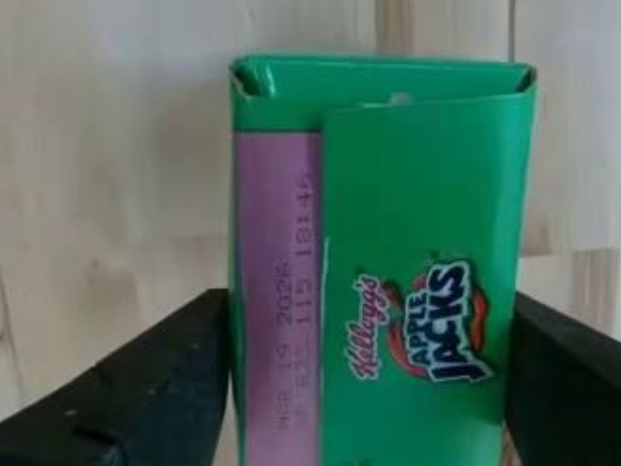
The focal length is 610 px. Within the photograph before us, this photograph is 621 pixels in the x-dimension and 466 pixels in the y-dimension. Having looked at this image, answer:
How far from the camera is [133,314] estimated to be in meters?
0.215

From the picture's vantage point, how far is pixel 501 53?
19.9 centimetres

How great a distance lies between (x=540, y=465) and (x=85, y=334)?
16.9 centimetres

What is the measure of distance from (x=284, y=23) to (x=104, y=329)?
12.0cm

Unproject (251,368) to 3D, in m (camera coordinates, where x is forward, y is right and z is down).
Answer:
(0.092, -0.009, 0.020)

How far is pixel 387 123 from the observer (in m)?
0.082

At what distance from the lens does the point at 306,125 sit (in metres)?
0.083

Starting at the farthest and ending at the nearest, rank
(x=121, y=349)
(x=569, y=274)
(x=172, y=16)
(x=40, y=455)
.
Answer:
(x=569, y=274)
(x=172, y=16)
(x=121, y=349)
(x=40, y=455)

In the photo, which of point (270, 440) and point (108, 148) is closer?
point (270, 440)

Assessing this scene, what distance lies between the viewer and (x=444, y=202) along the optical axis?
0.280 feet

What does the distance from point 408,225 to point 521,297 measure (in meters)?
0.027

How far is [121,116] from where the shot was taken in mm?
196

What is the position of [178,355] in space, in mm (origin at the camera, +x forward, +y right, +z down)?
(79, -17, 16)

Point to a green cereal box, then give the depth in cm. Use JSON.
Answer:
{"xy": [374, 259], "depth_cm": 8.8}

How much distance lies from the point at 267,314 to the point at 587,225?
167 millimetres

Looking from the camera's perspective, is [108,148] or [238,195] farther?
[108,148]

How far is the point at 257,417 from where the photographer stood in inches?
3.72

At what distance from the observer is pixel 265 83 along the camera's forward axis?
0.081 m
